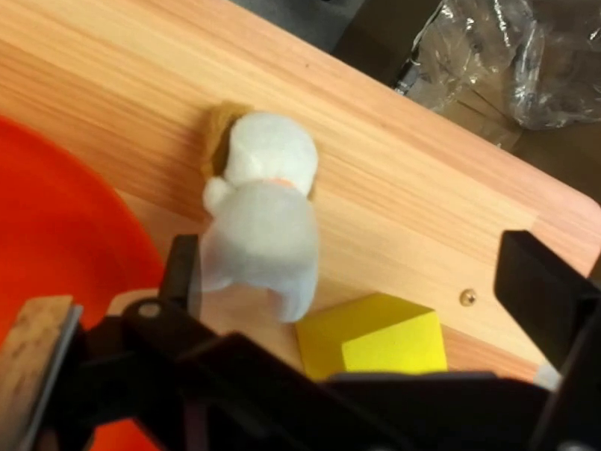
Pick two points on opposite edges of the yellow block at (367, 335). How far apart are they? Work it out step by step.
Actual size ≈ 5.6 cm
Edges: (296, 340), (441, 330)
Size in the image = √((441 - 296)² + (340 - 330)²) = 145 px
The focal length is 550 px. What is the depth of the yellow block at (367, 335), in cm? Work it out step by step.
Distance from the camera = focal length · actual size / size in the image = 550 · 5.6 / 145 = 21.2 cm
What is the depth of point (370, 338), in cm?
19.8
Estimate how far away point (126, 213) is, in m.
0.176
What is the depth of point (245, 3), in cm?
77.4
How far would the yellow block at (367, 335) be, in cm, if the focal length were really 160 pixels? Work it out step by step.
Distance from the camera = focal length · actual size / size in the image = 160 · 5.6 / 145 = 6.2 cm
